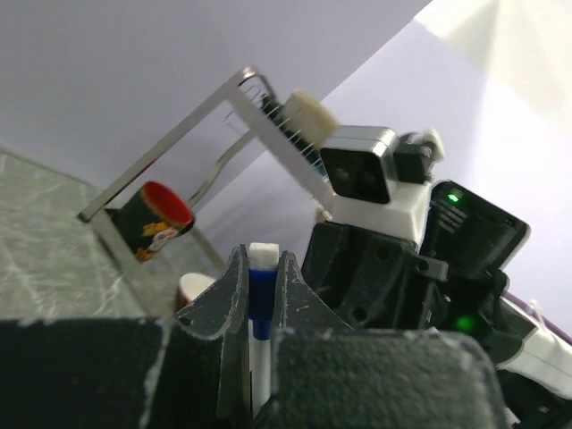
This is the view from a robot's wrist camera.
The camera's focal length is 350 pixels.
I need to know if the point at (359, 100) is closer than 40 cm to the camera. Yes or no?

no

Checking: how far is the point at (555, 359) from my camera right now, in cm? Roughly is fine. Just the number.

34

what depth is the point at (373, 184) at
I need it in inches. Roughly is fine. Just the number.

8

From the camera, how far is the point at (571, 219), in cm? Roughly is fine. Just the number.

79

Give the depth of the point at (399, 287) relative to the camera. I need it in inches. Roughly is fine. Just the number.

7

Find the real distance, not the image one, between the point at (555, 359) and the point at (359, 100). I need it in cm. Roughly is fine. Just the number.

82

